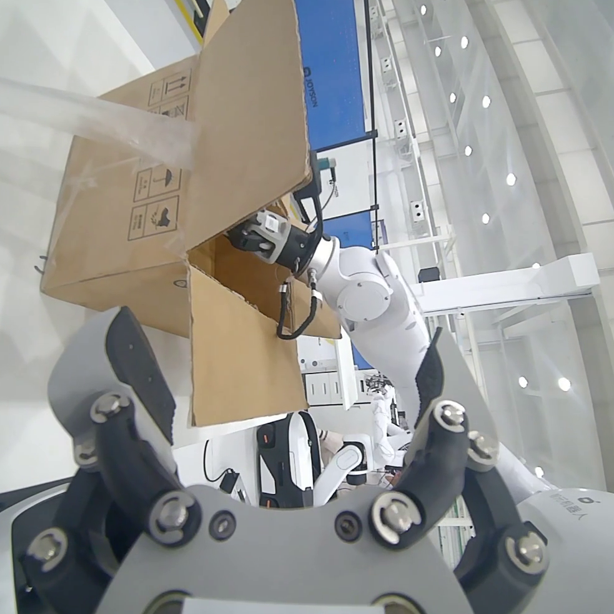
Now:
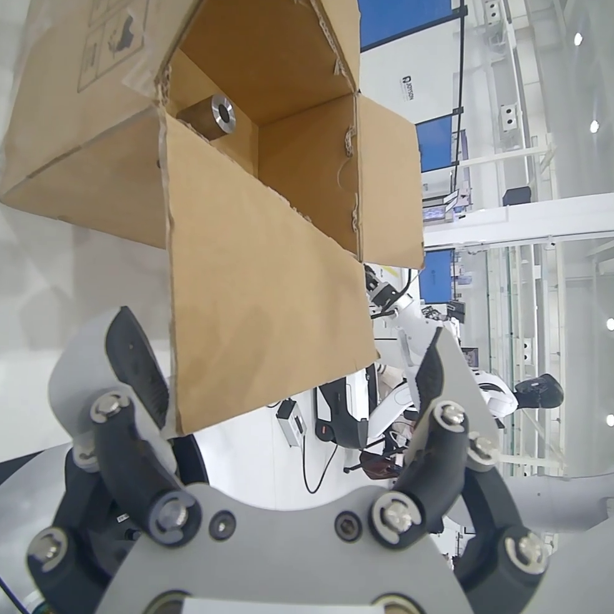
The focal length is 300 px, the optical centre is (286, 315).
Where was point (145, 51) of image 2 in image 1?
[178, 232]
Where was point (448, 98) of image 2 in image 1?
[366, 197]
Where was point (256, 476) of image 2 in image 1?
hidden
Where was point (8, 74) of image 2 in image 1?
[53, 205]
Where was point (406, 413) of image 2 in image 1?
[349, 478]
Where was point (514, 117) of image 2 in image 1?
[421, 211]
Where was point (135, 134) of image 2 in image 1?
[167, 270]
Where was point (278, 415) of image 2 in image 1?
[222, 489]
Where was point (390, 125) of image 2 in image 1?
hidden
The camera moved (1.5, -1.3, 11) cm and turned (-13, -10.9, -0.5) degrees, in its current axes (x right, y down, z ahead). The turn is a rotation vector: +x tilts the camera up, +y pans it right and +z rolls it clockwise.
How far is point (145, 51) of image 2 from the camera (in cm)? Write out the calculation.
Same point in image 1: (178, 232)
Lens distortion: too large to triangulate
Depth by eye ~ 11.0 cm
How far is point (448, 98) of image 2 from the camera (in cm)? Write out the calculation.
Same point in image 1: (366, 197)
Lens distortion: too large to triangulate
Depth by eye ~ 315.6 cm
